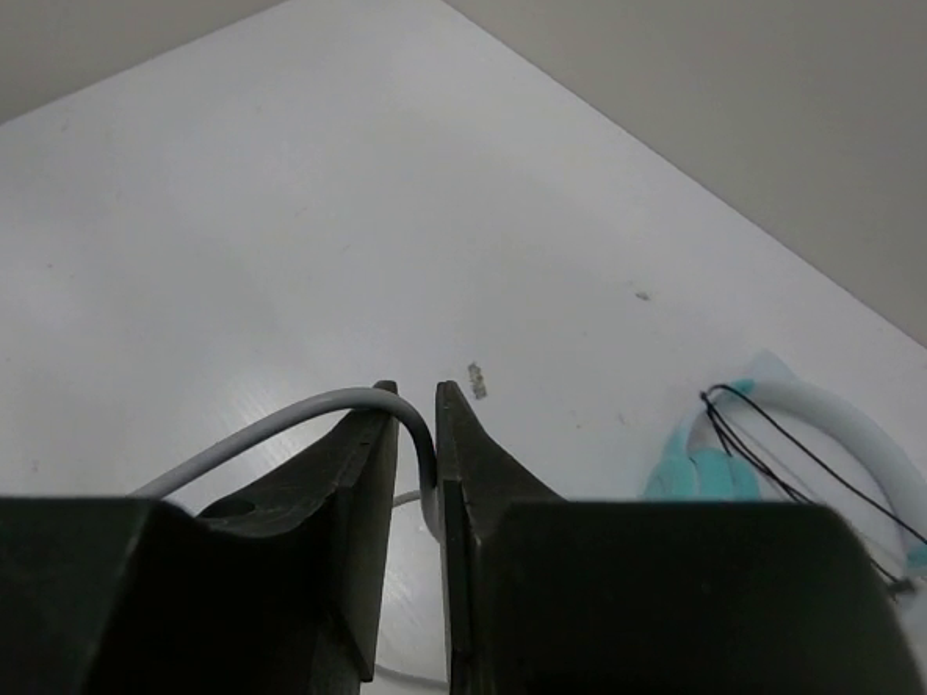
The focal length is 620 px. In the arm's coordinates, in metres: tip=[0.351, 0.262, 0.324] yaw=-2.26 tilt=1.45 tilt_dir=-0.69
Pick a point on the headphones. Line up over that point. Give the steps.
Headphones: pixel (696, 471)
Spot straight below the gripper: (430, 598)
Error right in the picture ≈ 0.164 m
Error up in the picture ≈ 0.063 m
Picture right, in the arm's axes = (cos(yaw), sin(yaw)) = (cos(-2.26), sin(-2.26)) = (-0.636, -0.772)
Picture up, in the arm's axes = (-sin(yaw), cos(yaw)) = (0.772, -0.636)
Move = error right · picture right + error up · picture up = 0.164 · (-0.636, -0.772) + 0.063 · (0.772, -0.636) = (-0.056, -0.167) m
Target = tip + move = (0.351, 0.262) + (-0.056, -0.167) = (0.295, 0.095) m
Distance to move = √((-0.056)² + (-0.167)²) = 0.176 m
Lined up already (within 0.02 m)? 0.176 ≥ 0.02, so no
